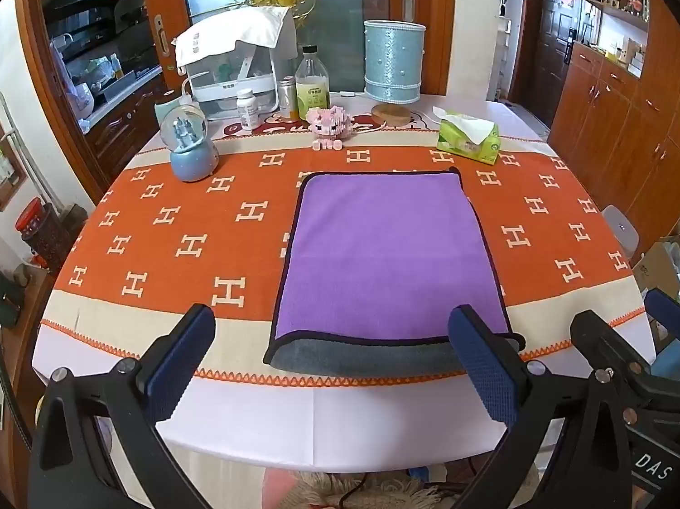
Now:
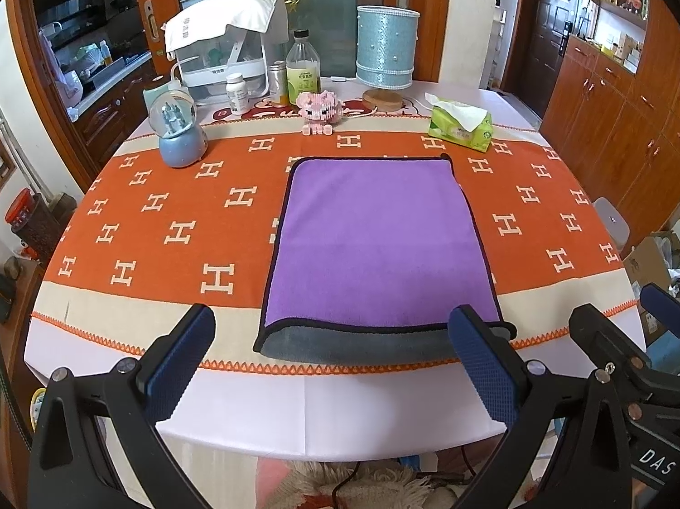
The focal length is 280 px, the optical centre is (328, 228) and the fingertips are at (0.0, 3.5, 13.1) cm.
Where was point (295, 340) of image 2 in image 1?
[305, 352]
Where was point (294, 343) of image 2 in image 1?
[303, 355]
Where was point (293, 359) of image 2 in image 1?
[302, 372]
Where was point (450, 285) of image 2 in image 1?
[459, 296]
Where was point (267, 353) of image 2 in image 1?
[277, 365]
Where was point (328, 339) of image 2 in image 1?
[338, 351]
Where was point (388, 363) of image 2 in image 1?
[396, 375]
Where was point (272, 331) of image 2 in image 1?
[282, 344]
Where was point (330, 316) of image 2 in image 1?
[340, 329]
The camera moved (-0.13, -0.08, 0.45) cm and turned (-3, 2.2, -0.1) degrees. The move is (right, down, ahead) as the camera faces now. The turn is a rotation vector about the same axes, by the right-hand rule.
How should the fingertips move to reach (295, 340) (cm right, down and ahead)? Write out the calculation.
Same point in image 1: (305, 352)
Lens distortion: small
With the camera's turn undone = (305, 352) rotated by (3, -2.2, 0.1) degrees = (295, 335)
Disparity in y = 335 - 340 = -5 px, too small to triangulate
Depth by eye ≈ 26.8 cm
Right of the camera ≈ -3.3 cm
Down from the camera ≈ 11.5 cm
Offset = (right, down, depth) - fingertips = (-3.3, 11.5, 26.8) - (0.0, 3.5, 13.1) = (-3.3, 8.0, 13.7) cm
If I closed now, would that point be between the fingertips? no
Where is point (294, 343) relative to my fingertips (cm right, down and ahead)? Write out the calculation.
Same point in image 1: (303, 355)
Lens distortion: small
With the camera's turn undone = (303, 355) rotated by (3, -2.2, 0.1) degrees = (293, 338)
Disparity in y = 338 - 343 = -5 px, too small to triangulate
Depth by eye ≈ 26.6 cm
Right of the camera ≈ -3.5 cm
Down from the camera ≈ 11.7 cm
Offset = (right, down, depth) - fingertips = (-3.5, 11.7, 26.6) - (0.0, 3.5, 13.1) = (-3.5, 8.2, 13.5) cm
If I closed now, would that point be between the fingertips? no
